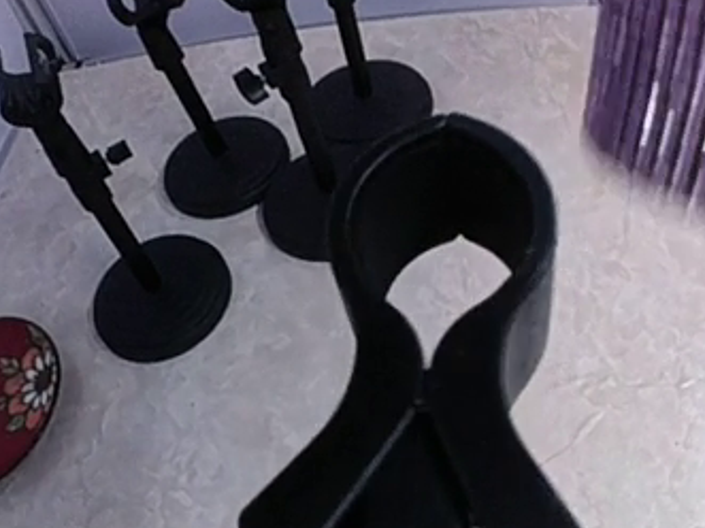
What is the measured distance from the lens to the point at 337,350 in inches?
20.21

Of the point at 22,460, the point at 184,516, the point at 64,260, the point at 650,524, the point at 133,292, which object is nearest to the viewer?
the point at 650,524

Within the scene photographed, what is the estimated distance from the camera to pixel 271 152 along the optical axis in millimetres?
631

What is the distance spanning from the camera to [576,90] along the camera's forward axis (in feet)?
2.069

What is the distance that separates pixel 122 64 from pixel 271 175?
0.998ft

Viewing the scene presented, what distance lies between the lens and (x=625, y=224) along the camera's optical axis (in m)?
0.534

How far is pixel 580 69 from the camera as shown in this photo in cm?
65.0

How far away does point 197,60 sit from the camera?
0.773 m

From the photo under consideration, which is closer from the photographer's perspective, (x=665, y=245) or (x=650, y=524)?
(x=650, y=524)

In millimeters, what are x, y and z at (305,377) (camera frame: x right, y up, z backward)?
(-32, -77, -504)

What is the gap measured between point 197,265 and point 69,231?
159 millimetres

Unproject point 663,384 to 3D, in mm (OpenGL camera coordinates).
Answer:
(199, -72, -450)

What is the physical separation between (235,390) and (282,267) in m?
0.108

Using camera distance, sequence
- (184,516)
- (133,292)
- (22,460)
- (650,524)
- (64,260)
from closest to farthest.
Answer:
1. (650,524)
2. (184,516)
3. (22,460)
4. (133,292)
5. (64,260)

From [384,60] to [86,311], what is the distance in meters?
0.345

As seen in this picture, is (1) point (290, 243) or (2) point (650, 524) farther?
(1) point (290, 243)

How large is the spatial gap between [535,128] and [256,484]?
36.2cm

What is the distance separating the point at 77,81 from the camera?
2.638ft

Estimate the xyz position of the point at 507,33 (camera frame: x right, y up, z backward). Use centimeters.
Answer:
(15.1, 22.5, -70.0)

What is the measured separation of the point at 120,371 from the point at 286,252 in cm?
15.5

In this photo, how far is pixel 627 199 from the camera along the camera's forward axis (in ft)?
1.800

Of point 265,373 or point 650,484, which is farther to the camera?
point 265,373

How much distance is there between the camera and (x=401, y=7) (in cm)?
82.3
